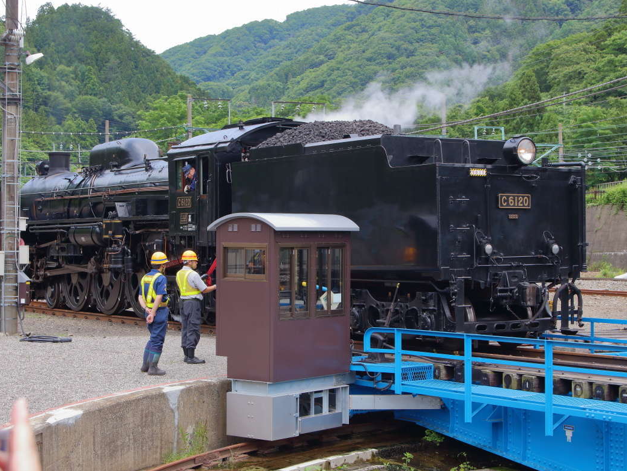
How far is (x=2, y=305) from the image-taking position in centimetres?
1395

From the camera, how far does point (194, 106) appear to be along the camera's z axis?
69.8 m

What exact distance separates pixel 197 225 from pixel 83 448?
6.71 m

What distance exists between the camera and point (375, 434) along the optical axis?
965cm

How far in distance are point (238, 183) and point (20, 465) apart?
1111 centimetres

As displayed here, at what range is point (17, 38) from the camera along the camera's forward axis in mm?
14159

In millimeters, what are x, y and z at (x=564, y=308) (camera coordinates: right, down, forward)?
(3355, 980, 10314)

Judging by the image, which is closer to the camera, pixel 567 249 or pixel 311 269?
pixel 311 269

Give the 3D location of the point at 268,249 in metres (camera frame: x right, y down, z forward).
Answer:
(-0.48, 0.15, 8.36)

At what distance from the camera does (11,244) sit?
1405 cm

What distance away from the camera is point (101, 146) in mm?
19582

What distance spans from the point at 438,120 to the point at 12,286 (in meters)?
46.3

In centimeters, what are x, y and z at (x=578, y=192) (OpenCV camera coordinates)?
(367, -60, 1065)

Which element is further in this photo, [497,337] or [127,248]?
[127,248]

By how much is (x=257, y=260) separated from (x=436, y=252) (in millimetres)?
2229

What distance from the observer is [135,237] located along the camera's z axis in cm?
1637

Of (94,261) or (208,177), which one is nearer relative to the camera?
(208,177)

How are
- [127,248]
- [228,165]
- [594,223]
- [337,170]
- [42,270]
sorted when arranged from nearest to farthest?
[337,170] < [228,165] < [127,248] < [42,270] < [594,223]

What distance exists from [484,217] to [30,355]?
6568mm

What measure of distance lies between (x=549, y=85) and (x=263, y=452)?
6361 cm

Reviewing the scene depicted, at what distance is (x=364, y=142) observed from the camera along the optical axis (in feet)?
33.3

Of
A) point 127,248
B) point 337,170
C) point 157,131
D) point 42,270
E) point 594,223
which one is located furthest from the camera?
point 157,131

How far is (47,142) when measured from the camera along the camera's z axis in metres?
79.7
